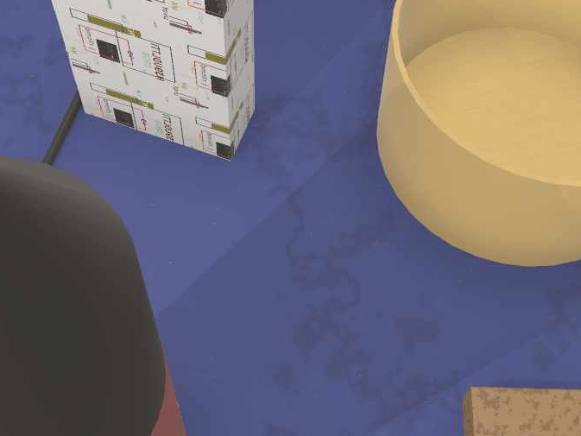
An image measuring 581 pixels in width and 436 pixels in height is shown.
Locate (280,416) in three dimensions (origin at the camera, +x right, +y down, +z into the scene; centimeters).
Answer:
(-0.5, 10.1, 48.3)

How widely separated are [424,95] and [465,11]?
5.7cm

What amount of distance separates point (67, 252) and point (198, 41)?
0.794 ft

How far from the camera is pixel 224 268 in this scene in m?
0.52

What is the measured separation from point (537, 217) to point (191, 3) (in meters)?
0.20

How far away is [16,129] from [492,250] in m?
0.28

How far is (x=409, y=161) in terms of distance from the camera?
0.50m

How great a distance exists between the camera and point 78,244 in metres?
0.24

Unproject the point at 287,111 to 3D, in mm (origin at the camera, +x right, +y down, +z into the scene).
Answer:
(-2, -63, 568)

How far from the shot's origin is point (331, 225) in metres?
0.53

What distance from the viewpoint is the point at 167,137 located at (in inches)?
21.78

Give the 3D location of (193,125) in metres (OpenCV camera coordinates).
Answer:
(-0.054, -0.051, 0.530)

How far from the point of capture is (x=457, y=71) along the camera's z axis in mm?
580

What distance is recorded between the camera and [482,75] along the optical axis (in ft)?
1.90

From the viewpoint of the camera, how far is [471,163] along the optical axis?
0.45 metres

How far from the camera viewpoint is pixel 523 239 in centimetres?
49.6

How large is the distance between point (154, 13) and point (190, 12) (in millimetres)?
21

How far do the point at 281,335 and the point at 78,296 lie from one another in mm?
273
